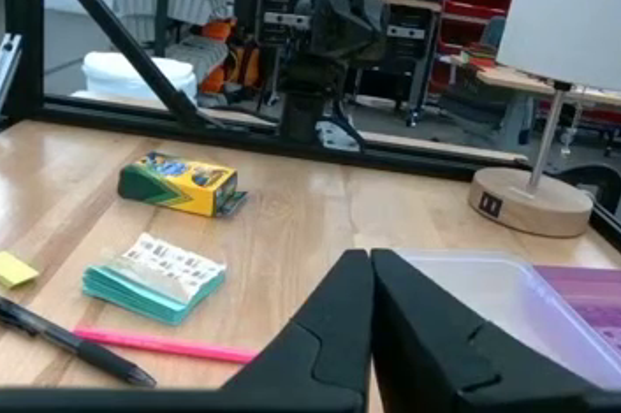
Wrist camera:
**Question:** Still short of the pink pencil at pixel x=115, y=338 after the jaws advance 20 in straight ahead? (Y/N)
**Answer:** N

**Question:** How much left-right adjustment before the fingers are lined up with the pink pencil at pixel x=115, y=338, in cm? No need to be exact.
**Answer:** 13 to the left

